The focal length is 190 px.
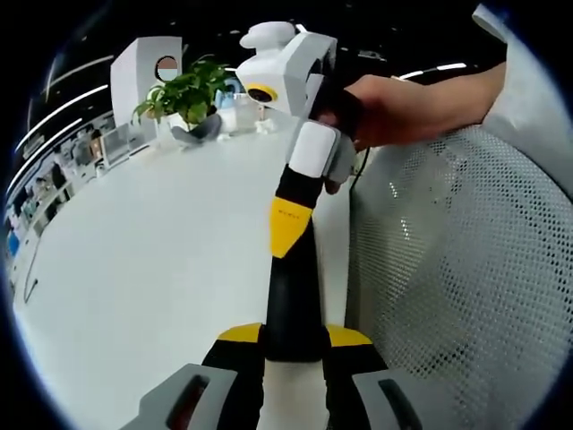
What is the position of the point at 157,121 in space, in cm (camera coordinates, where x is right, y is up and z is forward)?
(-50.6, 39.5, 46.2)

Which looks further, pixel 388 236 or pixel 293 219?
pixel 388 236

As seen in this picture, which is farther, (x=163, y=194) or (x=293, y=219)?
(x=163, y=194)

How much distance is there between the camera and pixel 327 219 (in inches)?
8.38

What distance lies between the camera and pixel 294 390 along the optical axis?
0.088 m

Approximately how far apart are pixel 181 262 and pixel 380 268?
19.0 centimetres

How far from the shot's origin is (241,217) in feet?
0.710

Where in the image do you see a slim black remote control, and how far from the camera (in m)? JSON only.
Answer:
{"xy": [290, 299], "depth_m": 0.128}

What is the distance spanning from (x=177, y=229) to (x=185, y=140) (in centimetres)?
40.4

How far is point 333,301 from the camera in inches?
5.44

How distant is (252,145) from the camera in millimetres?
435

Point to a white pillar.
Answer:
(144,68)

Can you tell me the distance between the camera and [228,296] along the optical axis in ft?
0.460

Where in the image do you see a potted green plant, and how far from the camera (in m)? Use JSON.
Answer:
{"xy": [183, 95], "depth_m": 0.411}

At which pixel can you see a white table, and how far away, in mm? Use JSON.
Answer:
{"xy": [152, 251], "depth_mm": 172}

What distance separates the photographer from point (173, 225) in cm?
20.7

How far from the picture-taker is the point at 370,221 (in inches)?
7.83

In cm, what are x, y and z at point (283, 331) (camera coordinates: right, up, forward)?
(-0.8, -6.3, 10.6)

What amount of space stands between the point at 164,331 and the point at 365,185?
0.271 m

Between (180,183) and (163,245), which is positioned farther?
(180,183)

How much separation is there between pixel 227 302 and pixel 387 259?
0.139 meters
